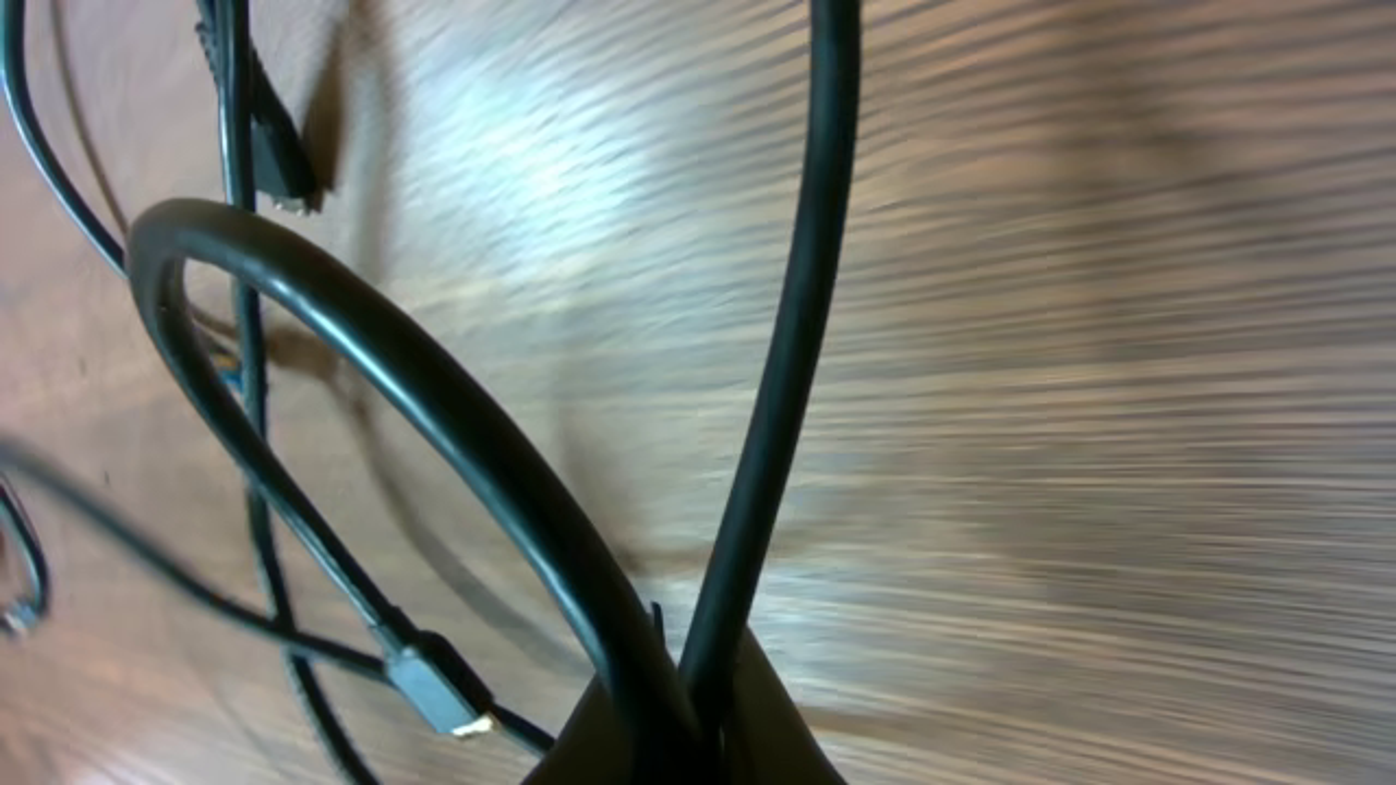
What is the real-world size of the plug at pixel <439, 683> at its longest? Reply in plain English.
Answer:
Physically, the plug at pixel <439, 683> is about 0.029 metres in length.
